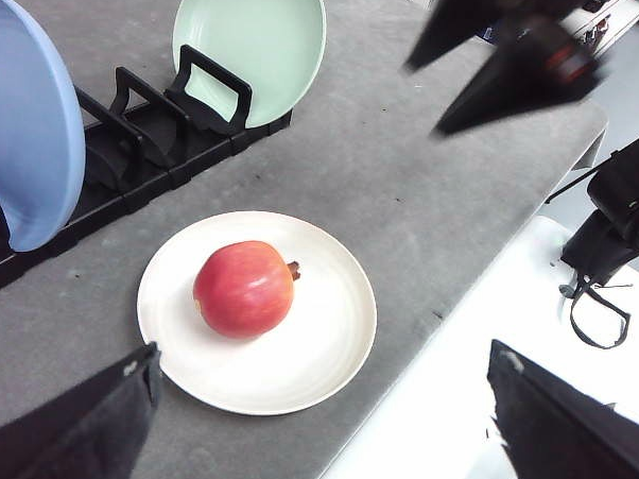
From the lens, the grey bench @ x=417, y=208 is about 0.57 meters away.
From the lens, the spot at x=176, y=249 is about 0.44 meters away.
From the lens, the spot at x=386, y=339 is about 0.45 meters away.
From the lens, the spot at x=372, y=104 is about 0.70 meters away.
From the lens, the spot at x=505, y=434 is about 0.11 meters away.
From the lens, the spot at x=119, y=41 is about 0.67 meters away.
